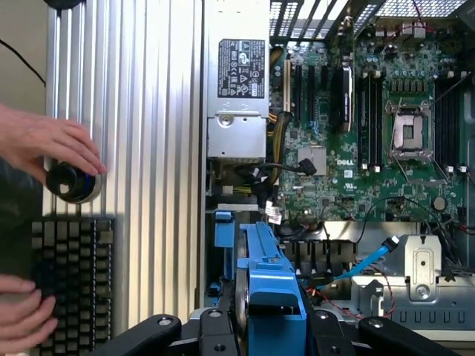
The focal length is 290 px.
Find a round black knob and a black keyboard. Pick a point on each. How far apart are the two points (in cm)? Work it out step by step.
Round black knob: pixel (71, 183), depth: about 42.6 cm
Black keyboard: pixel (70, 275), depth: about 44.3 cm
Difference across the image: about 14.2 cm
Depth difference = 44.3 - 42.6 = 1.7 cm
Straight-line distance = sqrt(difference across the image^2 + depth difference^2) = sqrt(14.2^2 + 1.7^2) = 14.3 cm
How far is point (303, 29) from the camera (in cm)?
43.6
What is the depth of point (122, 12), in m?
0.49
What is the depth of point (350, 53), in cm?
39.5
